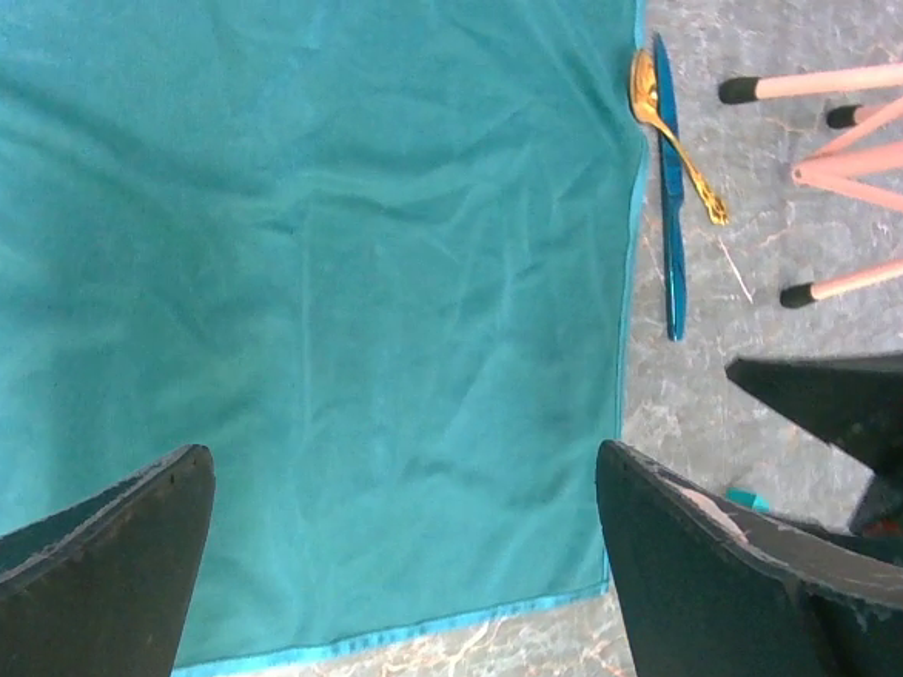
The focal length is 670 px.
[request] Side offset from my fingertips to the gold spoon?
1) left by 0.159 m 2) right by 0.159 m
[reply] 2)
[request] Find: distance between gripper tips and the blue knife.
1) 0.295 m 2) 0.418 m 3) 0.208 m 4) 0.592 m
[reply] 2)
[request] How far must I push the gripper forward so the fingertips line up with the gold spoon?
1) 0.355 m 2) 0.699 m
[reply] 1)
